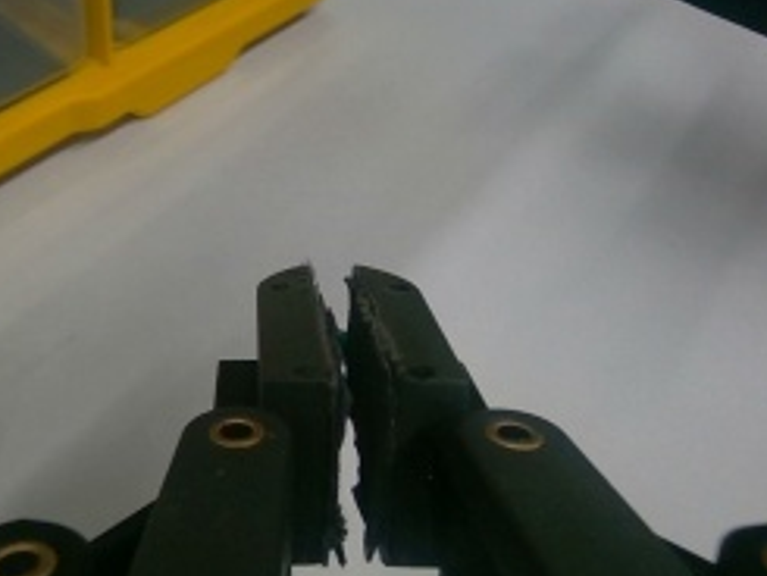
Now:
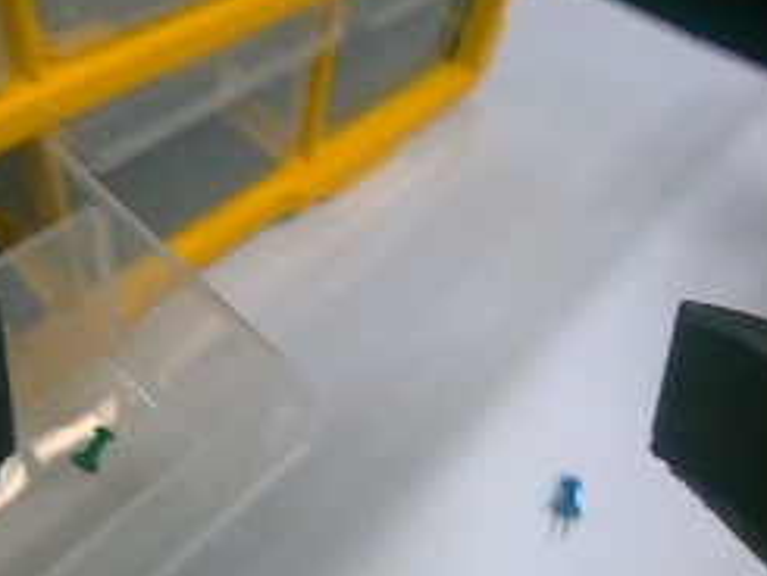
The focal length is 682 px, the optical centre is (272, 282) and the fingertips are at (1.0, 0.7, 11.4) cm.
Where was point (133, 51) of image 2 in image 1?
out of view
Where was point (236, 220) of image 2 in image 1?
[7, 132]
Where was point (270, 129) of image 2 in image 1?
[58, 29]
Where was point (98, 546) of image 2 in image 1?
out of view
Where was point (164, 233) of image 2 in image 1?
out of view
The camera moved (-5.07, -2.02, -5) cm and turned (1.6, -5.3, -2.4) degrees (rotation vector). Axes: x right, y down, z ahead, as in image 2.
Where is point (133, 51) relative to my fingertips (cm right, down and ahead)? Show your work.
Same point in image 1: out of view, so can't triangulate
Depth ≈ 18.7 cm
Right of the camera = (x − centre x) × depth / focal length = (133 − 272) × 18.7 / 682 = -3.8 cm
Down from the camera = (y − centre y) × depth / focal length = (51 − 282) × 18.7 / 682 = -6.3 cm
Offset = (right, down, depth) − fingertips = (-3.8, -6.3, 18.7) − (1.0, 0.7, 11.4) = (-4.8, -7.0, 7.3) cm
Between the fingers? no
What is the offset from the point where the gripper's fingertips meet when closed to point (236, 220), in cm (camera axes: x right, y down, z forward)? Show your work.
Same point in image 1: (7, 132)
Lens distortion: small
Corrected for the turn = (7, 132) rotated by (-1.6, 5.3, 2.4) degrees = (84, 147)
Parallax in x = 84 − 236 = -152 px
Pixels from centre = 84 − 272 = -188 px
Depth = (focal length × move right − pixels from centre × move ahead) / parallax = (682 × (-5.07) − (-188) × (-5)) / (-152) = (-3457.74 − 940) / (-152) = -4397.74 / (-152) = 28.9 cm
Right of the camera = (x − centre x) × depth / focal length = (236 − 272) × 28.9 / 682 = -1.5 cm
Down from the camera = (y − centre y) × depth / focal length = (220 − 282) × 28.9 / 682 = -2.6 cm
Offset = (right, down, depth) − fingertips = (-1.5, -2.6, 28.9) − (1.0, 0.7, 11.4) = (-2.5, -3.3, 17.5) cm
Between the fingers? no
